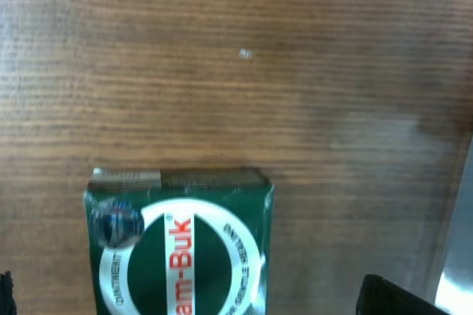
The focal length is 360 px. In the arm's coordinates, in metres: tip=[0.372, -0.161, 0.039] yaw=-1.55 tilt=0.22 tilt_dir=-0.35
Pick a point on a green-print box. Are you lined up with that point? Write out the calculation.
Green-print box: pixel (179, 220)
Going straight down, the gripper lands at: (179, 246)
Offset right in the image ≈ -0.001 m
Offset up in the image ≈ 0.009 m
Image right, in the arm's axes = (cos(yaw), sin(yaw)) = (cos(-1.55), sin(-1.55)) = (0.021, -1.000)
Image up, in the arm's axes = (-sin(yaw), cos(yaw)) = (1.000, 0.021)
Move = offset right · image right + offset up · image up = -0.001 · (0.021, -1.000) + 0.009 · (1.000, 0.021) = (0.009, 0.001) m
Goal = tip + move = (0.372, -0.161) + (0.009, 0.001) = (0.381, -0.160) m
Length of the move = √(0.009² + 0.001²) = 0.009 m
Lined up (within 0.02 m)? 0.009 < 0.02, so yes
